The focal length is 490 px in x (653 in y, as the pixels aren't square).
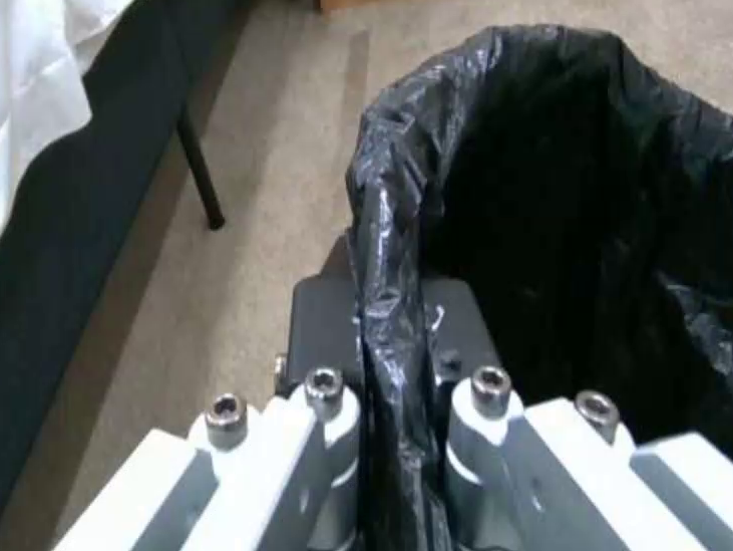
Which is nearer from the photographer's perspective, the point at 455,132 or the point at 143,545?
the point at 143,545

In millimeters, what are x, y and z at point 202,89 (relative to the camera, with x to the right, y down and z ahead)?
(-380, -323, 1099)

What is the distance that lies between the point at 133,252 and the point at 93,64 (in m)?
0.399

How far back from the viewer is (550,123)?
179 millimetres

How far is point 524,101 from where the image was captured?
168 millimetres

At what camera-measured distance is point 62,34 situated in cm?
30.7

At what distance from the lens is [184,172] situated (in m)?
0.917

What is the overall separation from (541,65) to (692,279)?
103 mm

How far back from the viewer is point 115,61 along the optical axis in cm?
48.4

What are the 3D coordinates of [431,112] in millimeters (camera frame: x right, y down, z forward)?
(18, -34, 137)

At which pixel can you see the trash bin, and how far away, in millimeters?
(612,212), 207 millimeters

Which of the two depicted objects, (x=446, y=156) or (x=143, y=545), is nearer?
(x=143, y=545)

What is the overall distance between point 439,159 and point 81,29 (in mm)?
393

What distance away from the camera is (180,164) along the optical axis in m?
0.932

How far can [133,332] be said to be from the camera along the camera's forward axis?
0.692 m

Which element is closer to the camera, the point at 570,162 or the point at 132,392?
the point at 570,162

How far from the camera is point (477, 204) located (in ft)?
0.601

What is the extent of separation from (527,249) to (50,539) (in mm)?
581
